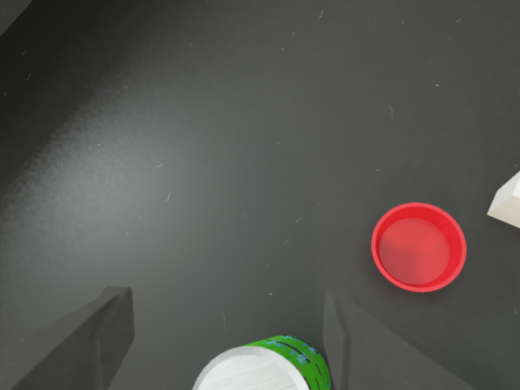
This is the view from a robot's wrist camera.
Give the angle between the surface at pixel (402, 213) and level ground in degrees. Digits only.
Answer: 81
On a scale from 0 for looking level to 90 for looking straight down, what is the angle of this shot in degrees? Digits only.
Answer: 70
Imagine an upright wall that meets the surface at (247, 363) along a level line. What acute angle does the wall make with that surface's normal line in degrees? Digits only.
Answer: 0
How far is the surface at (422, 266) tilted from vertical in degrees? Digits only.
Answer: 90
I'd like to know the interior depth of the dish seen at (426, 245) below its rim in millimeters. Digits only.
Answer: 23
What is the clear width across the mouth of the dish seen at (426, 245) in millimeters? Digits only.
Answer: 59
